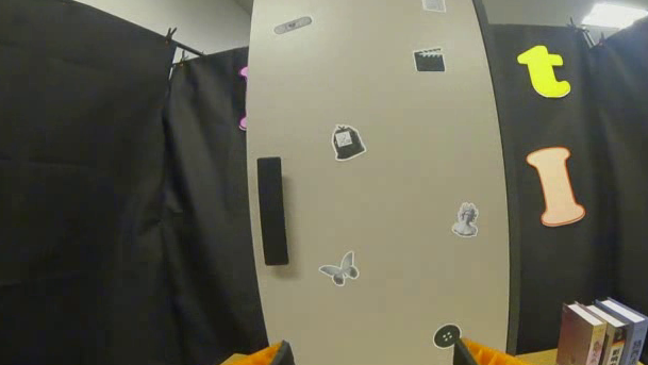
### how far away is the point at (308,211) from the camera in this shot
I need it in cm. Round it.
28 cm

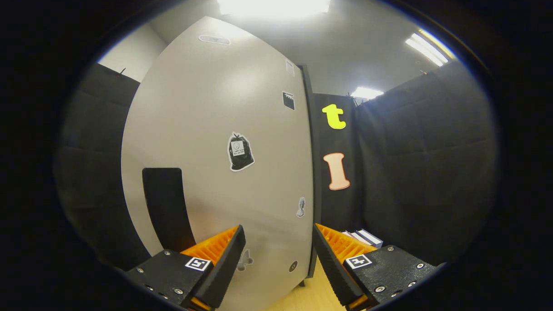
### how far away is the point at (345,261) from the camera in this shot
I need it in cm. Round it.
6 cm

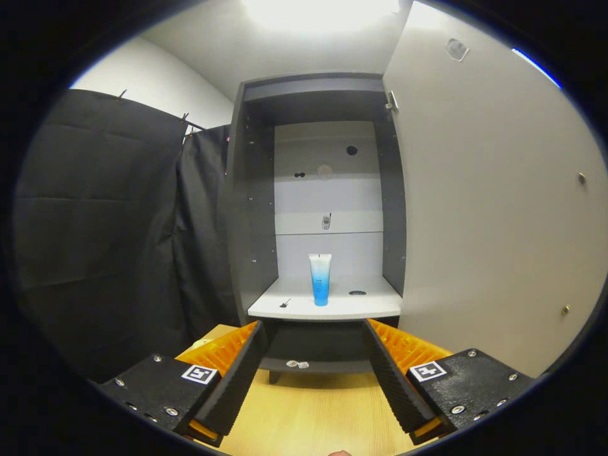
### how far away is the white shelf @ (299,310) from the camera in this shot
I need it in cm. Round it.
22 cm

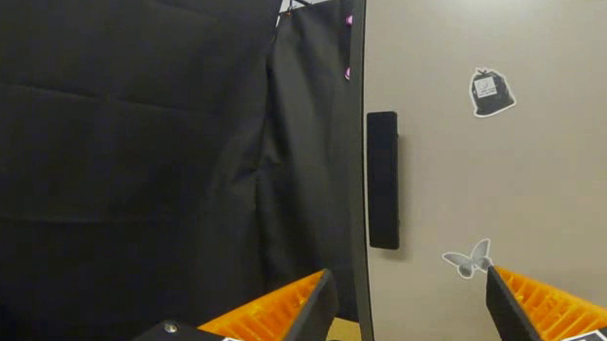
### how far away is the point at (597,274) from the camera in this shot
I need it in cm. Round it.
18 cm

